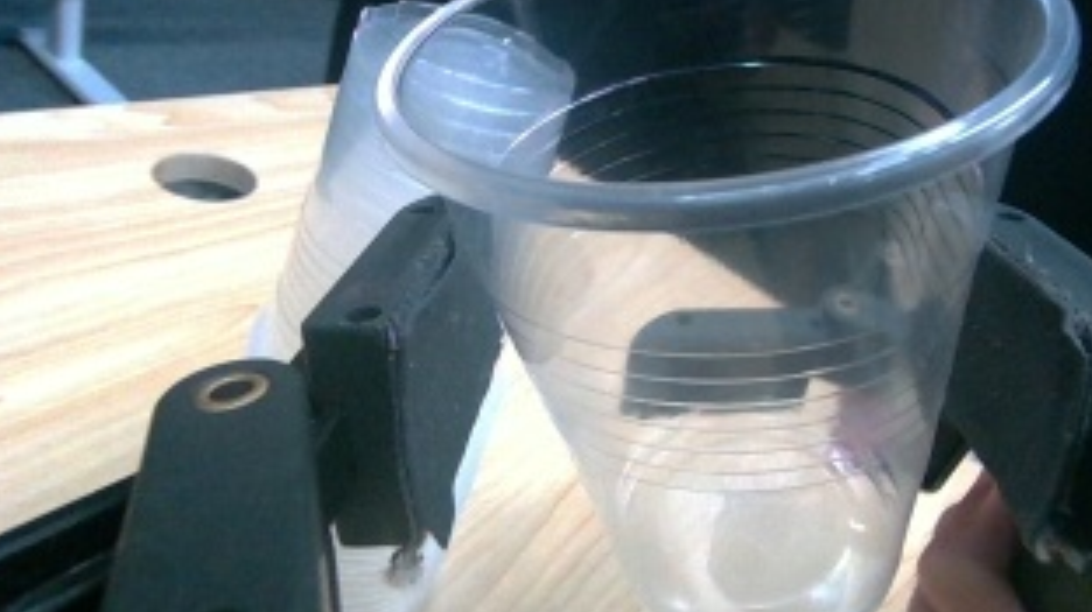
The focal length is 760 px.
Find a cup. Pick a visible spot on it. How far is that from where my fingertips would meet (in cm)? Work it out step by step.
Where the fingertips would meet: pixel (706, 265), depth ≈ 11.2 cm
Cup: pixel (722, 225), depth ≈ 6.5 cm
Forward = object depth − fingertip depth = 6.5 − 11.2 = -4.7 cm
Right of the fingertips ≈ -0.3 cm
Down from the fingertips ≈ -0.6 cm
Distance = √(forward² + right² + down²) = √((-4.7)² + (-0.3)² + (-0.6)²) = 4.7 cm
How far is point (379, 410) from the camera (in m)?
0.077
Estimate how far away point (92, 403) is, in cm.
26.9
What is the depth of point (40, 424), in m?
0.255
